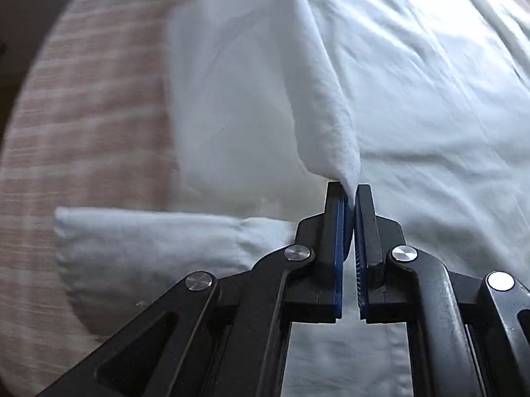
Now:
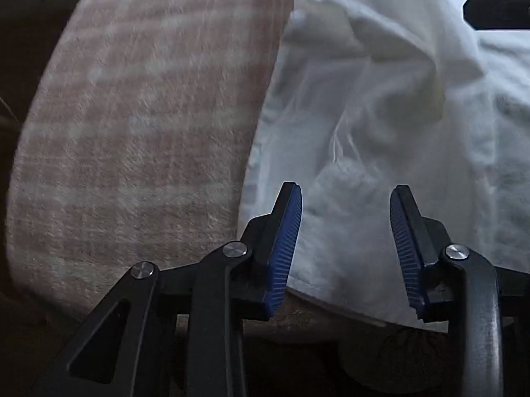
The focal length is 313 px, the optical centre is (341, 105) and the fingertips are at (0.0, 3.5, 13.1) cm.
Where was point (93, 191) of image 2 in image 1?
[46, 274]
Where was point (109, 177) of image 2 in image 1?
[57, 263]
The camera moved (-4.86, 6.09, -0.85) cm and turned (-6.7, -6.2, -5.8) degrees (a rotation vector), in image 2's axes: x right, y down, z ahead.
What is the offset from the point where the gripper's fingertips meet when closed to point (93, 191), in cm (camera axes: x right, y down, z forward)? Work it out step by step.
Match in image 1: (46, 274)
Lens distortion: too large to triangulate
Depth by eye ≈ 12.3 cm
Right of the camera ≈ -13.3 cm
Down from the camera ≈ 4.6 cm
Offset = (right, down, depth) - fingertips = (-13.3, 4.6, 12.3) - (0.0, 3.5, 13.1) = (-13.3, 1.1, -0.8) cm
Would the fingertips close on that exact spot? no
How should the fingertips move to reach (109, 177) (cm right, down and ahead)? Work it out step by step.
Match in image 1: (57, 263)
Lens distortion: too large to triangulate
Depth by eye ≈ 12.9 cm
Right of the camera ≈ -12.4 cm
Down from the camera ≈ 3.9 cm
Offset = (right, down, depth) - fingertips = (-12.4, 3.9, 12.9) - (0.0, 3.5, 13.1) = (-12.4, 0.4, -0.2) cm
Would the fingertips close on that exact spot? no
